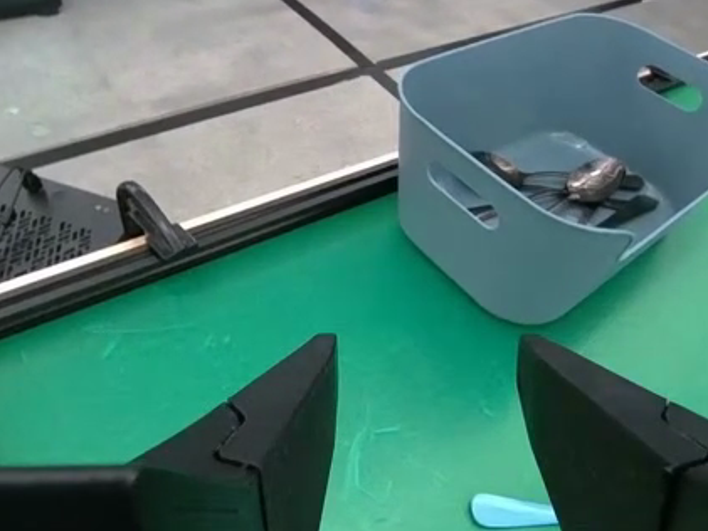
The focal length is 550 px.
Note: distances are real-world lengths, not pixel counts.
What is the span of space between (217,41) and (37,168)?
0.916m

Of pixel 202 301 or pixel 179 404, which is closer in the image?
pixel 179 404

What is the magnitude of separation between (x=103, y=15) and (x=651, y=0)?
9.165 ft

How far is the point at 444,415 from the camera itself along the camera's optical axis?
1.074 ft

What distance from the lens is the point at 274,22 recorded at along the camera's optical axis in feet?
7.665

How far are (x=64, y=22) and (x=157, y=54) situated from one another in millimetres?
431

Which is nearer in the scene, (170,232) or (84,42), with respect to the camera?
(170,232)

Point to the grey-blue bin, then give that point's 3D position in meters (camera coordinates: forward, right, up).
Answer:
[574, 157], at (0.499, 0.206, 0.101)

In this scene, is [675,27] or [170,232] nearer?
[170,232]

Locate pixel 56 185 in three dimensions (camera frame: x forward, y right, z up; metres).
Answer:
(0.785, -0.420, 0.113)

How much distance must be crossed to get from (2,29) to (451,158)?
7.885 feet

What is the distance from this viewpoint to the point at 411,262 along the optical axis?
406mm

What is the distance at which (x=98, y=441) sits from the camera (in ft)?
0.980

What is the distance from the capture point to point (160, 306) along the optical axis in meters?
0.359

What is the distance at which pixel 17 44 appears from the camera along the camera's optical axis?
80.35 inches

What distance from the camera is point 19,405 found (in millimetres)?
308

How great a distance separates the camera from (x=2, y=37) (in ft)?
6.772

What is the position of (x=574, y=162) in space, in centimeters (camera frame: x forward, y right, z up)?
(49.6, 20.5, 9.6)
